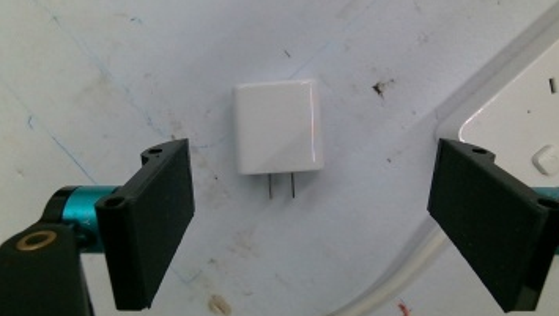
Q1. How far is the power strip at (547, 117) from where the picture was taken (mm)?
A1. ~169 millimeters

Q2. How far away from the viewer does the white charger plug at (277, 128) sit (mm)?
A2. ~194 millimeters

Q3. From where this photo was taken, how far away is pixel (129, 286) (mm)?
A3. ~75 millimeters

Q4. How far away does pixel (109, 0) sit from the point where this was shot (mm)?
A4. ~210 millimeters

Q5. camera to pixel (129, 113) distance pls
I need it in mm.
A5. ~211 millimeters

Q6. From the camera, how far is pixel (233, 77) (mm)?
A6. ~207 millimeters

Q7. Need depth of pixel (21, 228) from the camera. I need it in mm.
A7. ~216 millimeters

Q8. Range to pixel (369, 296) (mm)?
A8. ~205 millimeters

